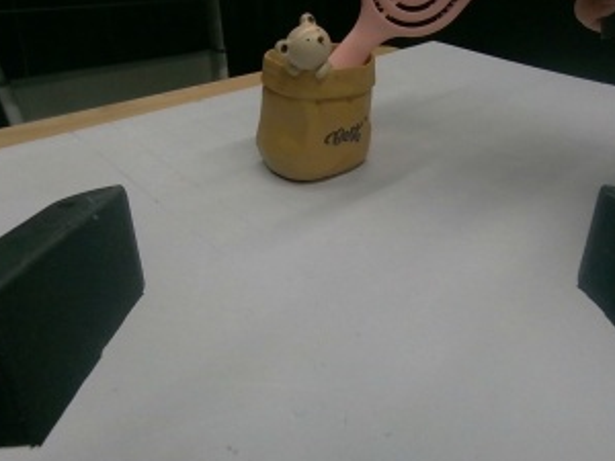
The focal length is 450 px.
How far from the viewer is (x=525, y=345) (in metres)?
0.20

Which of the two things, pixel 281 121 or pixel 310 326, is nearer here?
pixel 310 326

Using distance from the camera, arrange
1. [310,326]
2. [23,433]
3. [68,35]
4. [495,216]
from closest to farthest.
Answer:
1. [23,433]
2. [310,326]
3. [495,216]
4. [68,35]

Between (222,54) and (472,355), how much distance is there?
6.031 ft

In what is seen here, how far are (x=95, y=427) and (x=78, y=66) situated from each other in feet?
5.61

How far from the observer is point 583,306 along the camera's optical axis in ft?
0.70

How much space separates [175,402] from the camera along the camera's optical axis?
0.18 m

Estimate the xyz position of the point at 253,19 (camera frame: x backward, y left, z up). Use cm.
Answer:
(-185.3, 22.1, 87.2)

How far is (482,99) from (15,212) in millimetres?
434

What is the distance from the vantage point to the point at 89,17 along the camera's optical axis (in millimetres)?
1552

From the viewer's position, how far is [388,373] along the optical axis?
184mm

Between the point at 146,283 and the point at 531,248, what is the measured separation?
21.6cm

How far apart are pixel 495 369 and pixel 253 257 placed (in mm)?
134

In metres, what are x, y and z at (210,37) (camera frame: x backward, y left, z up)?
(-1.816, 0.388, 0.775)

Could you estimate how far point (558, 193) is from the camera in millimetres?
306

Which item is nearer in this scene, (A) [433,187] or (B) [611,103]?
(A) [433,187]

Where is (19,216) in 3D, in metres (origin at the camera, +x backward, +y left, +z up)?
(-0.283, 0.175, 0.009)

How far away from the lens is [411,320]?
20.9 centimetres

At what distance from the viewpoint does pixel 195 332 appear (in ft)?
0.67

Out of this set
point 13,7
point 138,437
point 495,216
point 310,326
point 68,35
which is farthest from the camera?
point 68,35

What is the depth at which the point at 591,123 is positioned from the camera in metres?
0.42

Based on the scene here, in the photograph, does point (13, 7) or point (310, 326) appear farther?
point (13, 7)

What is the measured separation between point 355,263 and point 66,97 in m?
1.68
